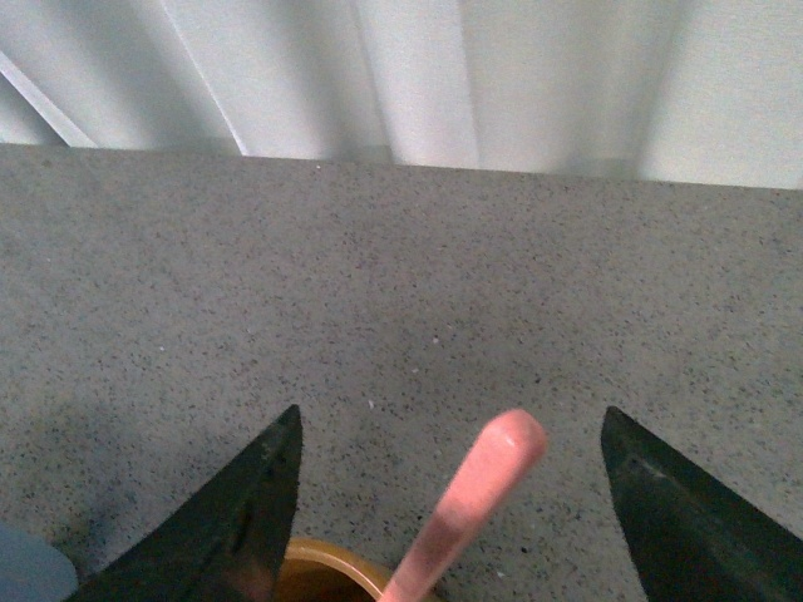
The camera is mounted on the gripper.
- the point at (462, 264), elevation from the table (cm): 0
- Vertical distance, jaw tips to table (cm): 18
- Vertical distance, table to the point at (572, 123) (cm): 4
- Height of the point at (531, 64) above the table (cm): 9
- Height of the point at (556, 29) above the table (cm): 11
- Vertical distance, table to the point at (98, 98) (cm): 5
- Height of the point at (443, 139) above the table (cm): 3
